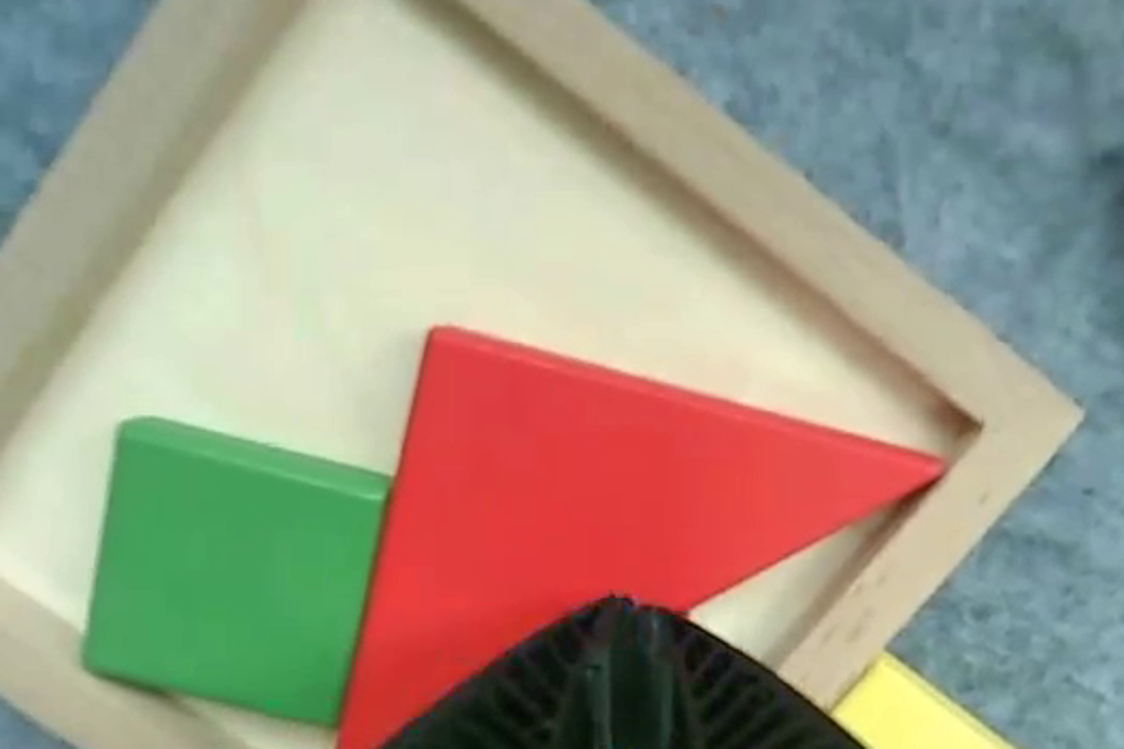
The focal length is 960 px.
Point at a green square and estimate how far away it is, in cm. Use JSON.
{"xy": [237, 550], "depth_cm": 12.6}
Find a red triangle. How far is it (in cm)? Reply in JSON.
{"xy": [563, 481], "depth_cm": 12.5}
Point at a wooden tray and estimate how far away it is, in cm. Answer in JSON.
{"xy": [356, 141], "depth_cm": 12.6}
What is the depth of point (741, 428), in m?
0.124
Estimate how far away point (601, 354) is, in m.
0.130
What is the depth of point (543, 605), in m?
0.127
